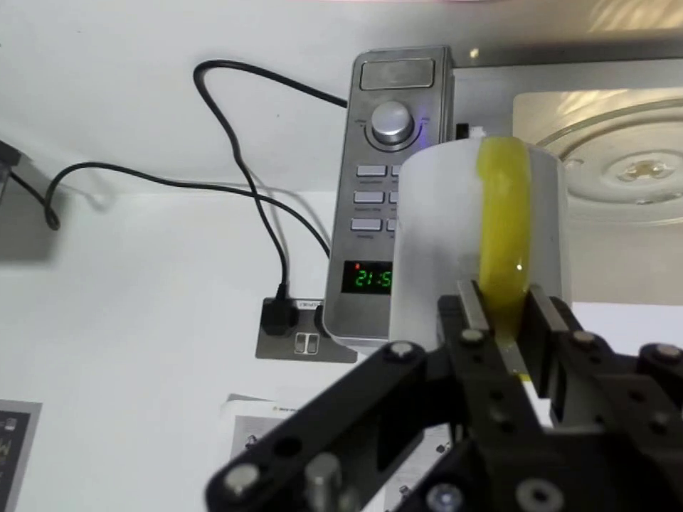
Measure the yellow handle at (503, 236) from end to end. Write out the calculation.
True span ≈ 7.0 cm
Edges: (503, 137), (505, 339)
Span in the image = √((505 − 503)² + (339 − 137)²) = 202 px
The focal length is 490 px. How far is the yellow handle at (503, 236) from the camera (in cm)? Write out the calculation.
Distance = focal length × true span ÷ span in the image = 490 × 7.0 ÷ 202 = 17.0 cm
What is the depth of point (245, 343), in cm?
68.4
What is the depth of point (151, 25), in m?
0.416
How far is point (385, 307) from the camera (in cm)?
33.6
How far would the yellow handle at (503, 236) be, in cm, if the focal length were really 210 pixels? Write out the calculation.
Distance = focal length × true span ÷ span in the image = 210 × 7.0 ÷ 202 = 7.3 cm
